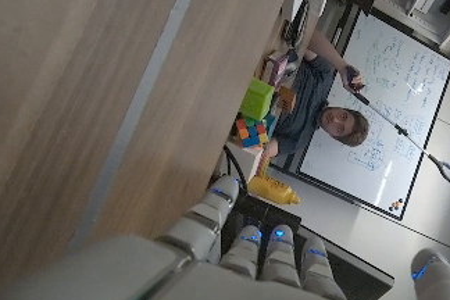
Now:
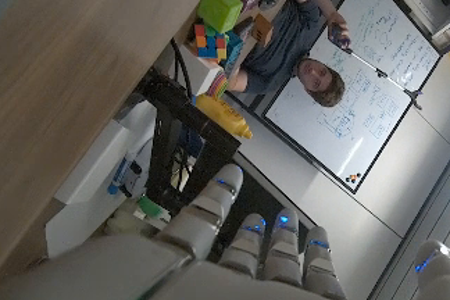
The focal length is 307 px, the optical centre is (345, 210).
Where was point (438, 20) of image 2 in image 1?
[441, 29]
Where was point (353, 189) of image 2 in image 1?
[398, 216]
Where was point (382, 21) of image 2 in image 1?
[388, 49]
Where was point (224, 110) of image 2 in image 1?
[270, 184]
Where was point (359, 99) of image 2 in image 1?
[383, 128]
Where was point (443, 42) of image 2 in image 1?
out of view
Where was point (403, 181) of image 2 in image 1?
[446, 193]
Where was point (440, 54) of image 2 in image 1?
out of view
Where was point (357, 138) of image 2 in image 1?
[391, 165]
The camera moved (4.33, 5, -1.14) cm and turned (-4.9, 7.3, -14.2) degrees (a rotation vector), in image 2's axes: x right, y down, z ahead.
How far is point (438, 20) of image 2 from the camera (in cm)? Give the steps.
Match in image 1: (441, 29)
Lens distortion: small, but non-square pixels can throw off triangulation
Depth by eye ≈ 221.2 cm
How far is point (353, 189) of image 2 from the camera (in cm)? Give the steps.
Match in image 1: (398, 216)
Lens distortion: small
Corrected for the turn = (398, 216) rotated by (4.9, -7.3, 14.2) degrees = (359, 198)
Parallax in y = 198 - 189 = 9 px, too small to triangulate
Depth by eye ≈ 213.5 cm
